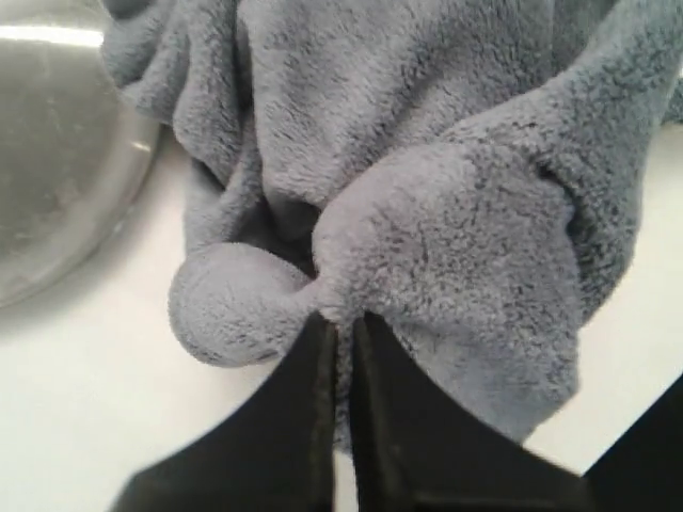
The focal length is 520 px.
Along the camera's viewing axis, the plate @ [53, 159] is 0.252 m out.
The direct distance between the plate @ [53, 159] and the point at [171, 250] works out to 0.068 m.
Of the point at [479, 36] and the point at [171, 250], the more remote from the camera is the point at [171, 250].
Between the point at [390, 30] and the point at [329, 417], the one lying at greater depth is the point at [390, 30].
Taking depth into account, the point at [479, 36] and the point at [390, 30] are 0.027 m apart.
